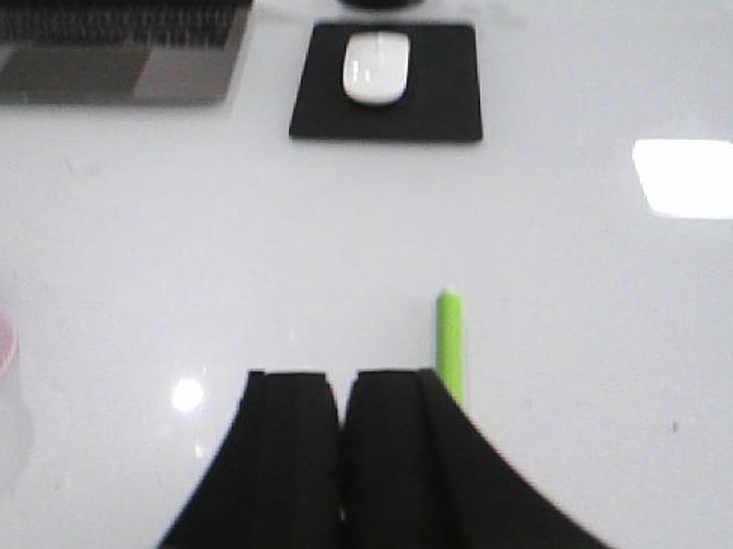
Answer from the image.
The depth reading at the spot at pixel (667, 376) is 46.0 centimetres.
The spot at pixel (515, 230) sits 54.0 centimetres from the camera.
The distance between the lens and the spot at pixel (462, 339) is 47.6 centimetres.
